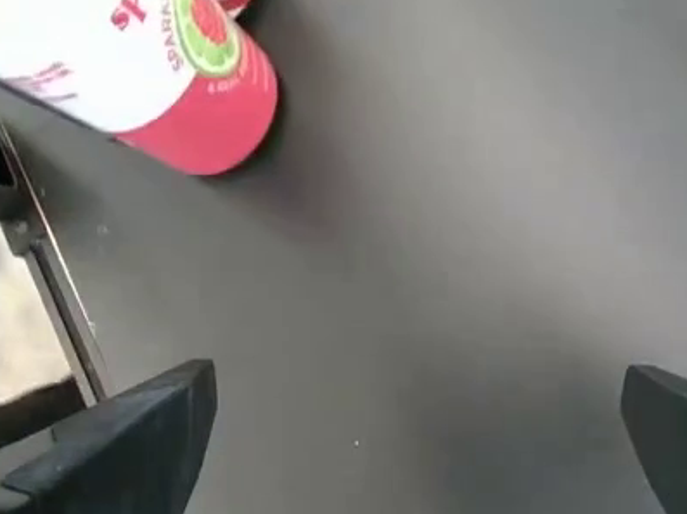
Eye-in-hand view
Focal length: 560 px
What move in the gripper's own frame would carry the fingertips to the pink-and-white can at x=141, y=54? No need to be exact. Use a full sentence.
In the end effector's own frame, reaching the pink-and-white can at x=141, y=54 takes a move of 8 cm left, 6 cm up and 9 cm forward.
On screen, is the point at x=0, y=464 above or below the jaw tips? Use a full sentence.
The point at x=0, y=464 appears below the jaw tips in the image.
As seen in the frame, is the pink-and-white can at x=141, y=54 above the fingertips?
Yes.
